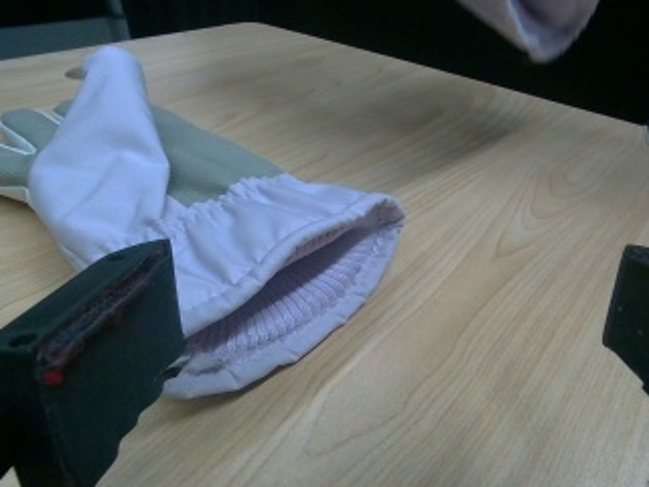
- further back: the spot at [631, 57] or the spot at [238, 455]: The spot at [631, 57]
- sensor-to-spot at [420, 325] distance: 0.170 m
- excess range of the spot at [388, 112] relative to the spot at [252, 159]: 0.126 m
